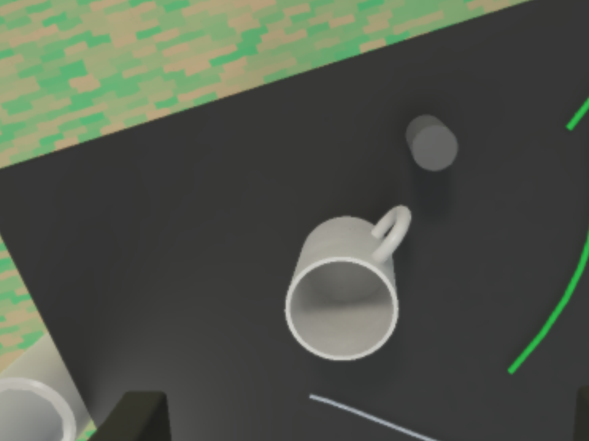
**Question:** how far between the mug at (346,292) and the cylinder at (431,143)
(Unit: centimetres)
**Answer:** ~16.2 cm

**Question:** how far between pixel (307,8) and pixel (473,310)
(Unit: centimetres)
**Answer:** ~76.5 cm

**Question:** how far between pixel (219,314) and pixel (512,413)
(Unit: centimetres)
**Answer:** ~27.4 cm

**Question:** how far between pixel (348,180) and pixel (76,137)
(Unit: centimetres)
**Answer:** ~87.7 cm

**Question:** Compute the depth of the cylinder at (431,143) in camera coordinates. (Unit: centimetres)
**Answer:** ~38.0 cm

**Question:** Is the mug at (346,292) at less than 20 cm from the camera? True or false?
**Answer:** False

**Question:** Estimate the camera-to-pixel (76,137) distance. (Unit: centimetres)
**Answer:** ~119.6 cm

